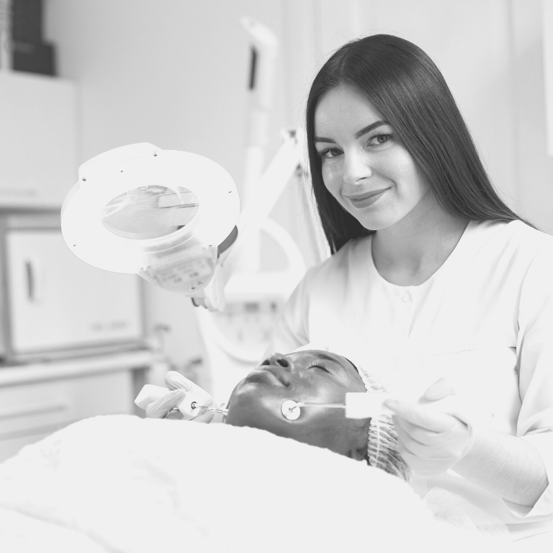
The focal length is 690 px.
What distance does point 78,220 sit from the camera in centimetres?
105

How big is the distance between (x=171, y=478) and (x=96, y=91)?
279 cm

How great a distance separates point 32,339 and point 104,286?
367mm

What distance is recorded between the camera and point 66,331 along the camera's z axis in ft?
9.36

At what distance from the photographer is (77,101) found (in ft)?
10.8

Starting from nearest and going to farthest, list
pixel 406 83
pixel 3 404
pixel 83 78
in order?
pixel 406 83
pixel 3 404
pixel 83 78

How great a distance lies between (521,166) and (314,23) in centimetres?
90

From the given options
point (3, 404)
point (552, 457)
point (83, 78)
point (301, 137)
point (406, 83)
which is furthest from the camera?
point (83, 78)

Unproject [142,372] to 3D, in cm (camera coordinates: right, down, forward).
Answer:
(-58, 42, 299)

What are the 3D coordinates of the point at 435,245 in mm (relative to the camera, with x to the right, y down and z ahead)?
(301, -58, 1316)

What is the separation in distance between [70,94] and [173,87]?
69 centimetres

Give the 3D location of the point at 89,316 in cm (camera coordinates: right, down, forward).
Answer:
(-79, 17, 292)

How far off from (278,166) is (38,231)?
5.38ft

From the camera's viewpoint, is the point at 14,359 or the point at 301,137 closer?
the point at 301,137

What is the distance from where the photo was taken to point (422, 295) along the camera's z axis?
4.19 ft

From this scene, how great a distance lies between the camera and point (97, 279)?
9.61ft

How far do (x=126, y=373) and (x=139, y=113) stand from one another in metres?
1.12

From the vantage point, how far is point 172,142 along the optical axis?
9.33 feet

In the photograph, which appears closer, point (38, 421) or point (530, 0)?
point (530, 0)

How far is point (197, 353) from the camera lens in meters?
2.73

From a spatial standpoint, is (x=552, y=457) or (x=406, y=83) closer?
(x=552, y=457)

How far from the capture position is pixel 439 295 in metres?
1.25

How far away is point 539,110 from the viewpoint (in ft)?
5.53
